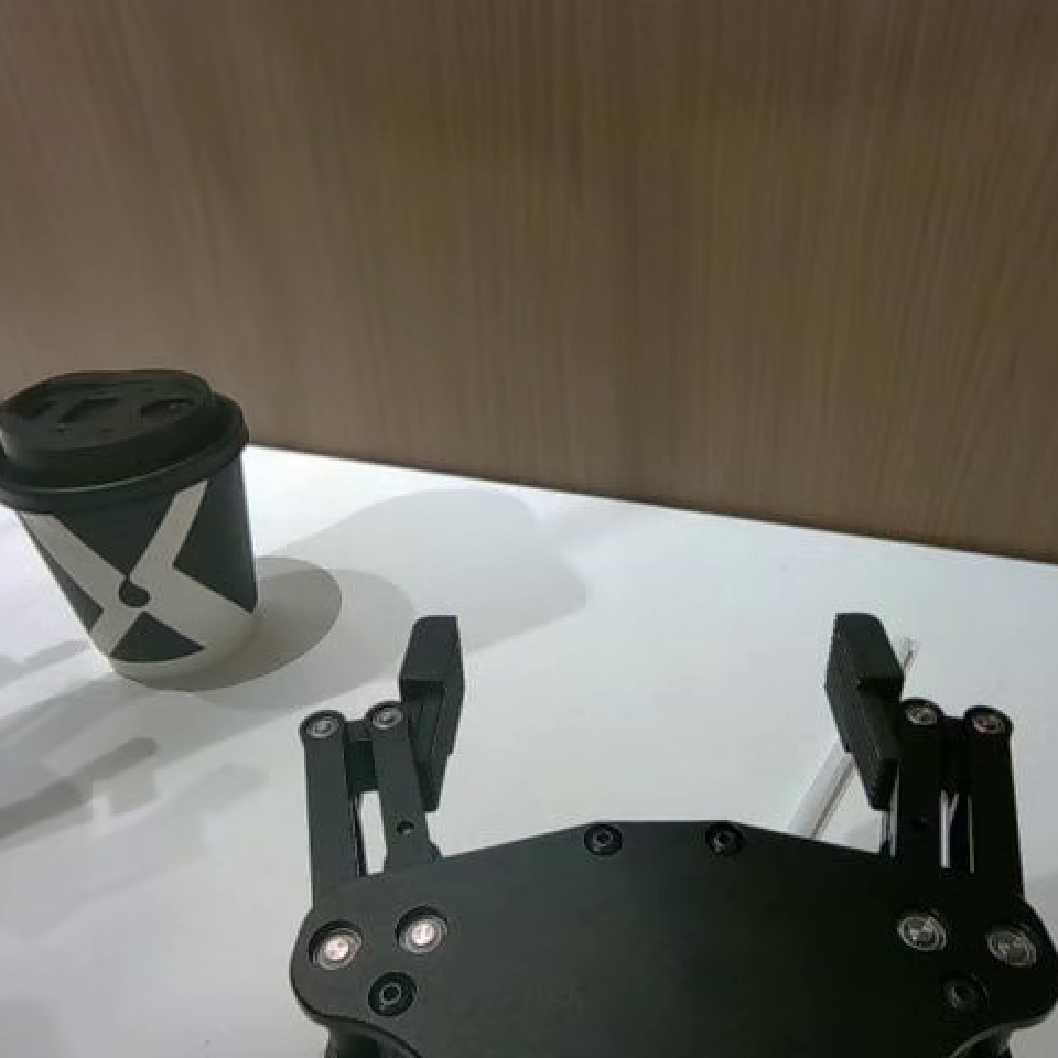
longest extent of the cup located at (x=117, y=472): 12 centimetres
the cup located at (x=117, y=472) depth (from camera): 30 centimetres
